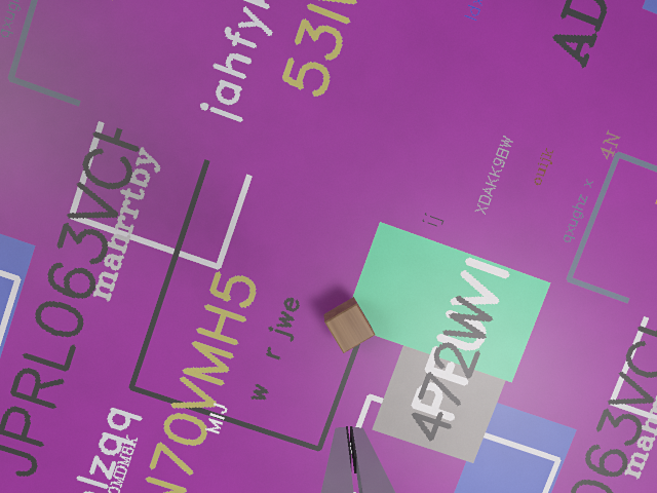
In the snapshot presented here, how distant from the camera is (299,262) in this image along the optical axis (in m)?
0.260

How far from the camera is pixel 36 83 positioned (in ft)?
0.814

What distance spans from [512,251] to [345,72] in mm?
139

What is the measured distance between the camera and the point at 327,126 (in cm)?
25.5

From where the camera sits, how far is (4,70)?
0.811 feet

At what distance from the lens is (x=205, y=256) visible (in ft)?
0.848

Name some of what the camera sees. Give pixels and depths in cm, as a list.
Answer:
- block (348, 325): 24.4 cm

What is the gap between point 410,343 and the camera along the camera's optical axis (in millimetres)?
266

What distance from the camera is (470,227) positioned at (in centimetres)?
26.2

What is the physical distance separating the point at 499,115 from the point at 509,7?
0.059 metres

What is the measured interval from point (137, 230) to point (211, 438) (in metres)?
0.127

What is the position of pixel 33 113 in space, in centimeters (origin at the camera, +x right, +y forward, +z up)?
(-16.1, 24.9, 7.3)

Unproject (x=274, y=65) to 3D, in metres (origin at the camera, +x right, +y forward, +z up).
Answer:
(-0.030, 0.251, 0.100)

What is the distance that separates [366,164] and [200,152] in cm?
9.3

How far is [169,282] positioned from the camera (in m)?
0.259
